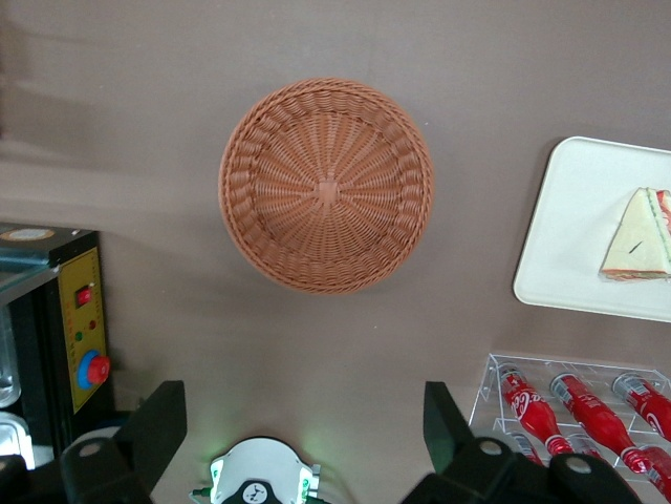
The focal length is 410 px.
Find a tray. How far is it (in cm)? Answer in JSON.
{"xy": [592, 175], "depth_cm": 60.6}
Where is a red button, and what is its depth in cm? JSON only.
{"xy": [99, 368], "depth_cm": 63.1}
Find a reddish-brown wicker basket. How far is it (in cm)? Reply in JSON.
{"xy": [327, 172], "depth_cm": 59.0}
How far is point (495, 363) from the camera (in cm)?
69.5
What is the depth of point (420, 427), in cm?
74.0
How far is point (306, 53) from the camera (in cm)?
55.1
